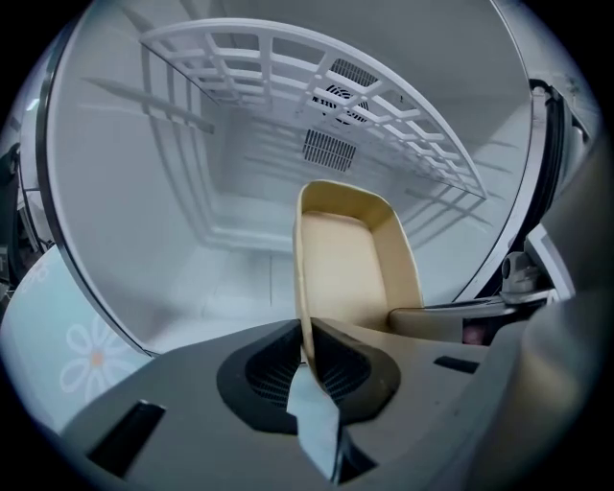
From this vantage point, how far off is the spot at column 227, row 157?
Depth: 7.1 in.
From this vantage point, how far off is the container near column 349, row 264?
Depth: 5.8 in.
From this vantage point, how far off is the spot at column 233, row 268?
Depth: 8.3 in.
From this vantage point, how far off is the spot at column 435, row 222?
Depth: 7.6 in.
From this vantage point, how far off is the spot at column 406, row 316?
Depth: 4.8 in.
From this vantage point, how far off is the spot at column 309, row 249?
Depth: 5.6 in.
